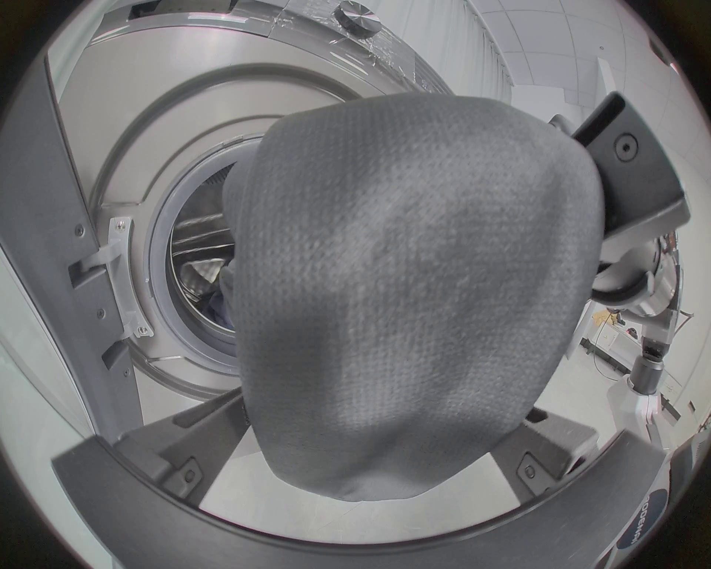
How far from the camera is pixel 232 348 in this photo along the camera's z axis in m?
0.25

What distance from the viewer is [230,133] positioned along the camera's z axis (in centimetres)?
12.5

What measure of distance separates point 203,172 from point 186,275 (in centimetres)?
38.6

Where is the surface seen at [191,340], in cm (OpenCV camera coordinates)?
(-19.5, 6.7, 18.2)

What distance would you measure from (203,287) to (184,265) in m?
0.08

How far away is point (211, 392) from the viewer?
0.22 meters

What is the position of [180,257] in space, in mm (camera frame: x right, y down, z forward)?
(-406, -62, 351)

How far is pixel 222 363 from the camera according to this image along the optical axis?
21.8 cm

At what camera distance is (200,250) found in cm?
37.5

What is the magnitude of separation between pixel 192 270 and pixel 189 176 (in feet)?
1.23

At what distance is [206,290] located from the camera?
425 mm

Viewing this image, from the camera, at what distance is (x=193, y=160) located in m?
0.12

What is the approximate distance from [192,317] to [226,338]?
6.7cm

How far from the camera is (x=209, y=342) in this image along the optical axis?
213 millimetres

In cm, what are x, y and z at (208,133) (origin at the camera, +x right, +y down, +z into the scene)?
(-12.8, -13.2, 11.5)

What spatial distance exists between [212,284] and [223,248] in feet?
0.35

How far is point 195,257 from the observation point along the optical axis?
0.38 metres

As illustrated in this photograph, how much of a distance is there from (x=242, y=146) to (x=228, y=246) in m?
0.34
